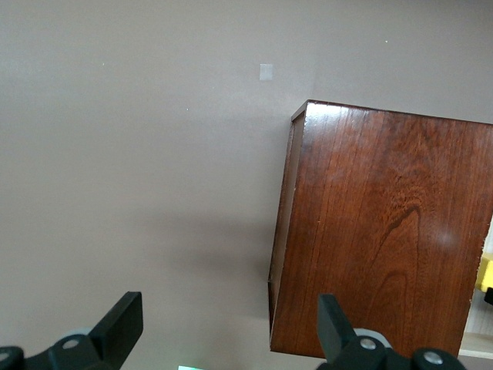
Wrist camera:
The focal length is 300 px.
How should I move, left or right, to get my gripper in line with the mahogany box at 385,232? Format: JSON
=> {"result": "right"}
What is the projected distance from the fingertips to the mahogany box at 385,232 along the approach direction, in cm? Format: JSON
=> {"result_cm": 22.0}
